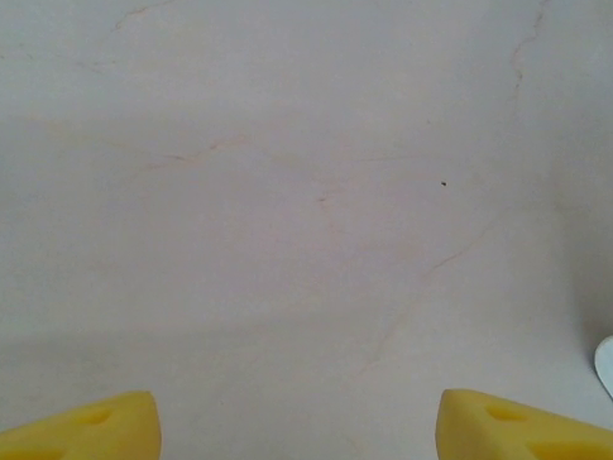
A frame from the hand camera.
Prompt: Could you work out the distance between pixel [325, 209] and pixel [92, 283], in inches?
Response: 3.1 inches or so.

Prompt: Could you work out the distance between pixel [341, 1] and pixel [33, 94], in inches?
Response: 5.8 inches or so.

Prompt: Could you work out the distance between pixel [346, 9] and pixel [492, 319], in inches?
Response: 6.2 inches or so.

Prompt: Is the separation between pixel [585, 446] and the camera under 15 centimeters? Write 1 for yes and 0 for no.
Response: 1

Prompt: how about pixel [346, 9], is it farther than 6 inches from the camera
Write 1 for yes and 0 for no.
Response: 1

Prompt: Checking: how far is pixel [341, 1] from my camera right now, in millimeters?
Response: Maybe 239 millimeters.

